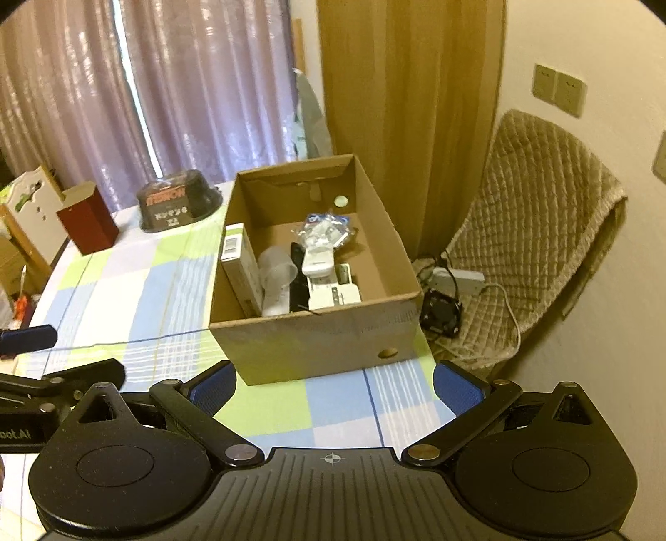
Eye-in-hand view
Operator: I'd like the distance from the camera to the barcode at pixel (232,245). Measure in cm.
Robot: approx. 36.6 cm
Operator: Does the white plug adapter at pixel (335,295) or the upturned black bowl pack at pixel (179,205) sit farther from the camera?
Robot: the upturned black bowl pack
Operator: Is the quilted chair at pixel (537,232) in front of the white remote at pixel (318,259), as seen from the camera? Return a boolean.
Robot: false
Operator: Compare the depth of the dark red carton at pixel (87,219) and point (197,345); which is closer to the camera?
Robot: point (197,345)
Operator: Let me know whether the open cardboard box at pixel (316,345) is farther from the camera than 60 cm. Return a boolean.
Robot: false
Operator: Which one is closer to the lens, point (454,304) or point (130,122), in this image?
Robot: point (454,304)
